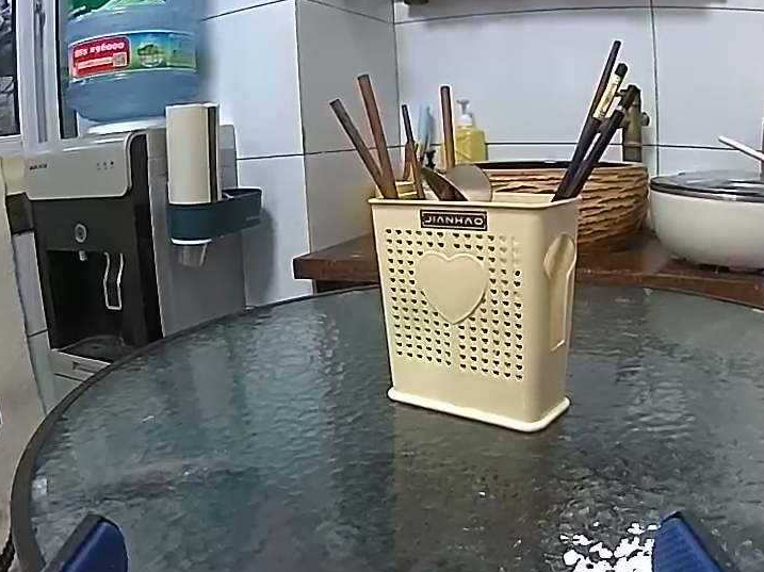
**Question:** Let's figure out how wide the basket seen at (478, 281) is. Use inches.
**Answer:** About 5.4 in.

**Question:** Which object lies further away from the lens, the basket seen at (478, 281) or the pot seen at (733, 218)?
**Answer:** That's the pot.

